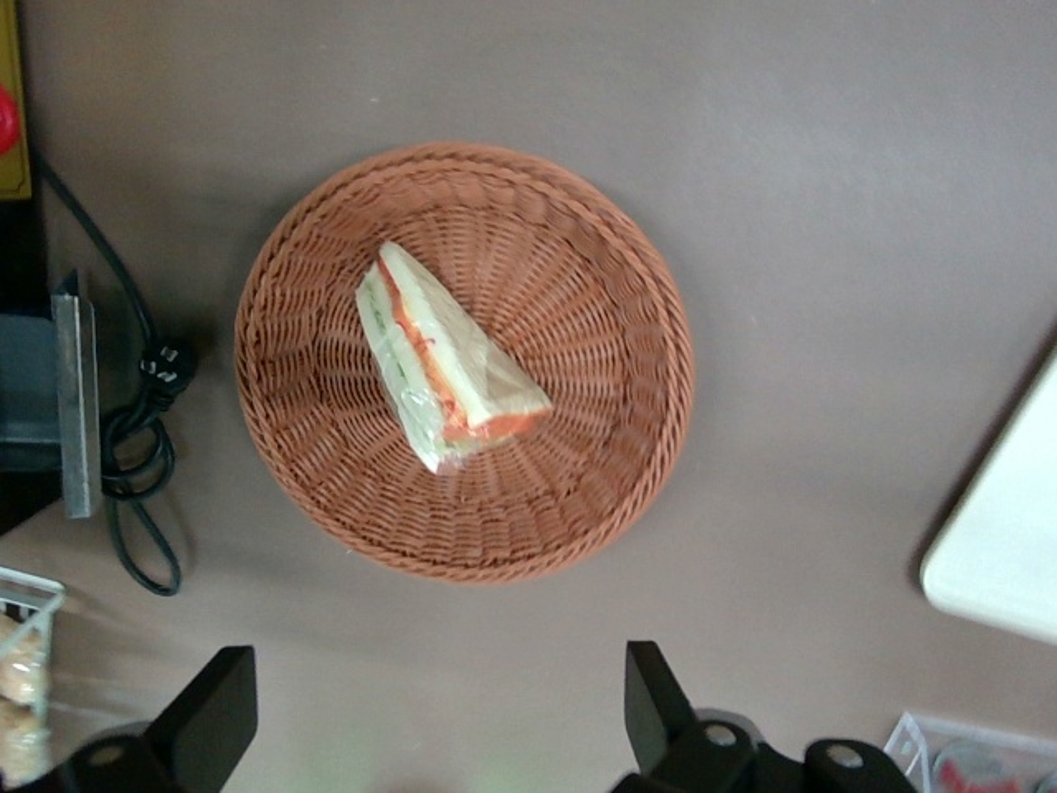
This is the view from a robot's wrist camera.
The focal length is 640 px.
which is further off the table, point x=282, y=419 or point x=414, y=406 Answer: Point x=414, y=406.
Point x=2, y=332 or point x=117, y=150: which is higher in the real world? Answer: Point x=2, y=332.
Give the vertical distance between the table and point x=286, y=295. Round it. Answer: 4 cm.
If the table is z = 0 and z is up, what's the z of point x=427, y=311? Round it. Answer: 7 cm.
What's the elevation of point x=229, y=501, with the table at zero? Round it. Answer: 0 cm.
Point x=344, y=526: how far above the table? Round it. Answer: 5 cm.
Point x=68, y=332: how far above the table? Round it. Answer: 9 cm.
